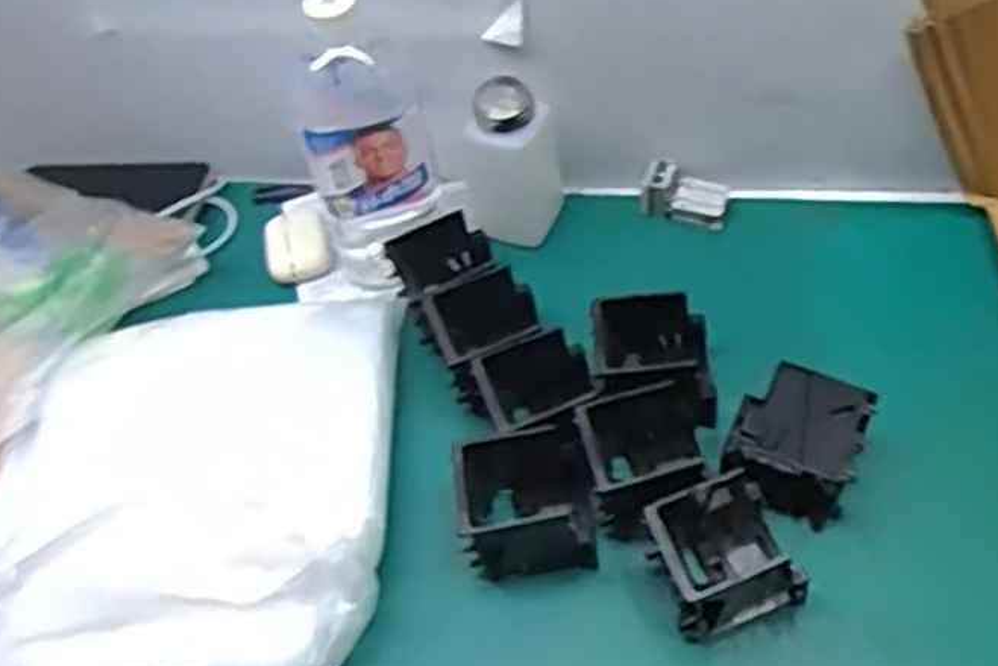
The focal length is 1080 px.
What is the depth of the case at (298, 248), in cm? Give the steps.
Edge pixels: (298, 201), (298, 285)
Actual size ~ 6.1 cm
Size in pixels = 285 - 201 = 84 px
Depth = focal length * actual size / size in pixels = 1080 * 6.1 / 84 = 78.4 cm
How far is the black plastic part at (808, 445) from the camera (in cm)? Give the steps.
Edge pixels: (822, 372), (771, 510)
Actual size ~ 8.5 cm
Size in pixels = sqrt((822 - 771)**2 + (510 - 372)**2) = 147 px
Depth = focal length * actual size / size in pixels = 1080 * 8.5 / 147 = 62.4 cm
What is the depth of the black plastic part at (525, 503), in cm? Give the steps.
Edge pixels: (523, 430), (523, 578)
Actual size ~ 8.3 cm
Size in pixels = 578 - 430 = 148 px
Depth = focal length * actual size / size in pixels = 1080 * 8.3 / 148 = 60.6 cm
